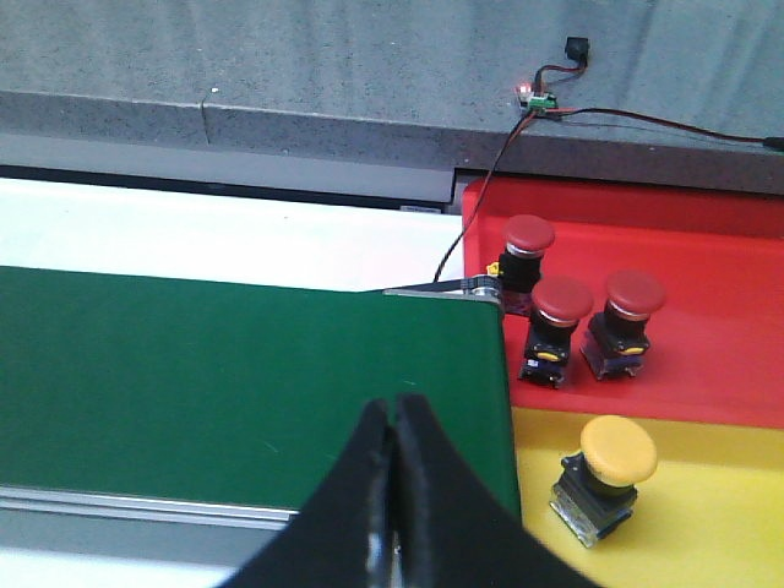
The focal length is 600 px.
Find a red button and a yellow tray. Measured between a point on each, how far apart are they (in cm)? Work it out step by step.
Red button: pixel (561, 297), depth ≈ 38.3 cm
Yellow tray: pixel (706, 526), depth ≈ 35.4 cm
Offset in the image plane ≈ 15.2 cm
Depth offset = 38.3 - 35.4 = 2.9 cm
Straight-line distance = √(offset in the image plane² + depth offset²) = √(15.2² + 2.9²) = 15.5 cm
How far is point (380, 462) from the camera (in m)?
0.087
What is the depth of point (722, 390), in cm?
42.7
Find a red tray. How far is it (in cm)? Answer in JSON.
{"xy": [712, 245], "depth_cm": 54.9}
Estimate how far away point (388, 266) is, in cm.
51.6
